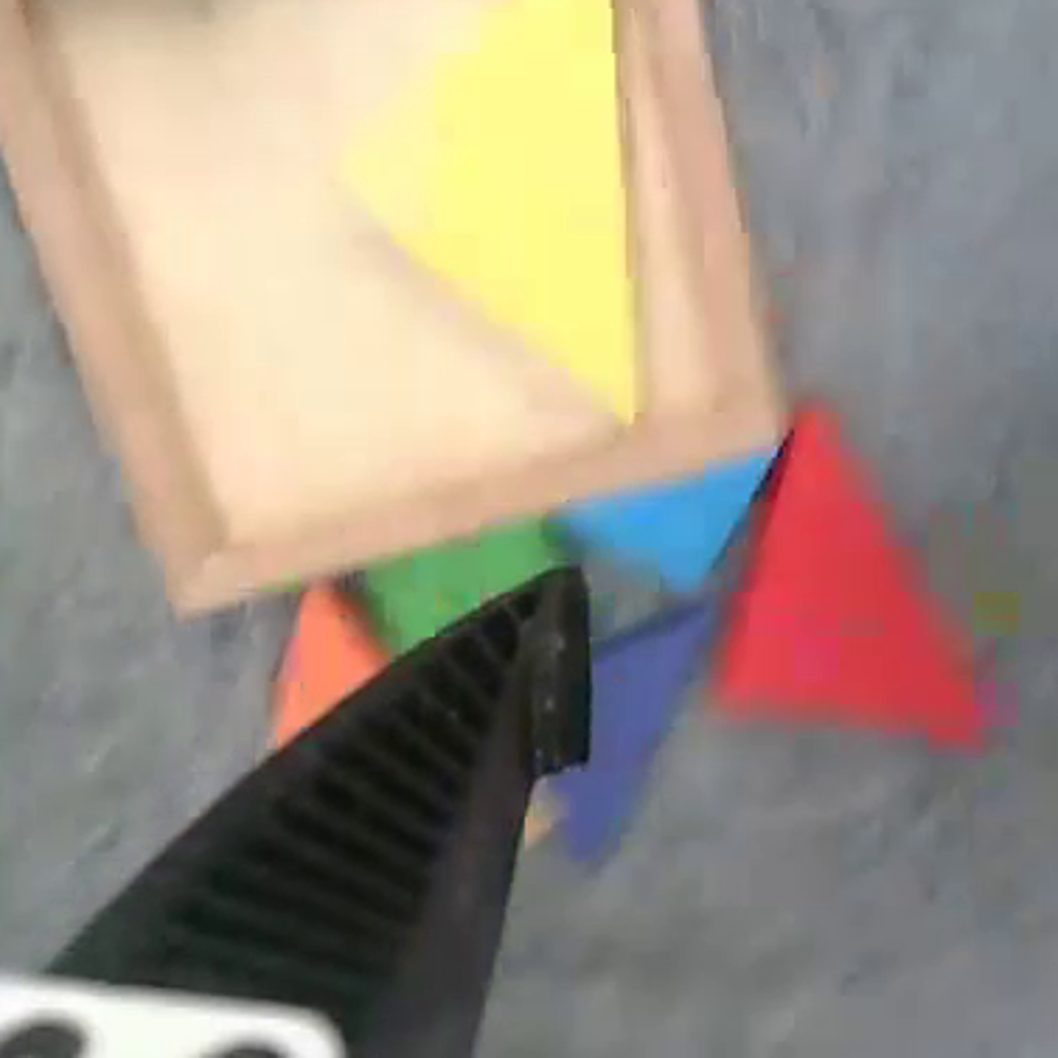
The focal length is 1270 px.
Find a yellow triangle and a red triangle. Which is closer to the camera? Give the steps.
Yellow triangle: at (514, 192), depth ≈ 23.4 cm
Red triangle: at (843, 596), depth ≈ 27.3 cm
Compare the depths: 23.4 < 27.3
Closer to the camera: yellow triangle
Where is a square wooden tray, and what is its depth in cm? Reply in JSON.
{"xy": [702, 161], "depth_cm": 24.2}
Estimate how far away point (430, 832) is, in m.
0.094
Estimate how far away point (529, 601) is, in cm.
12.0
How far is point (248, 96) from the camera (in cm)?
22.4
